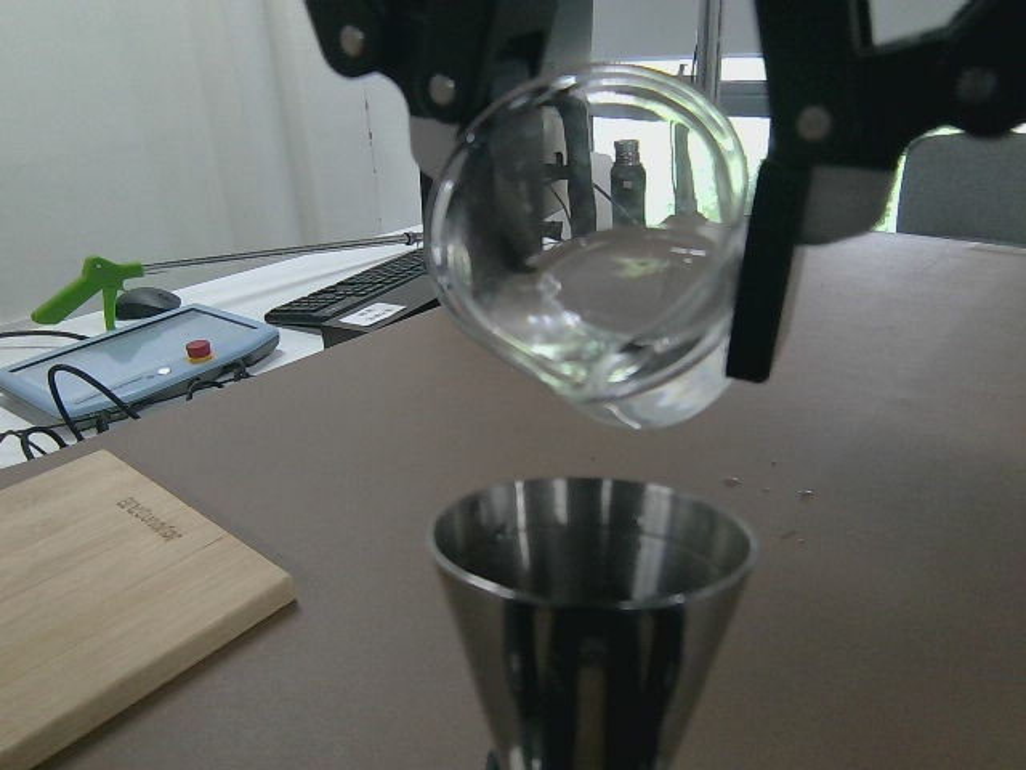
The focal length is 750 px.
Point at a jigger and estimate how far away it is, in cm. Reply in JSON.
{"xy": [593, 589], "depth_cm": 12.6}
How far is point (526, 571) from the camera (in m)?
0.12
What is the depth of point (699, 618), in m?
0.09
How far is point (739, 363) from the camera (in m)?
0.15
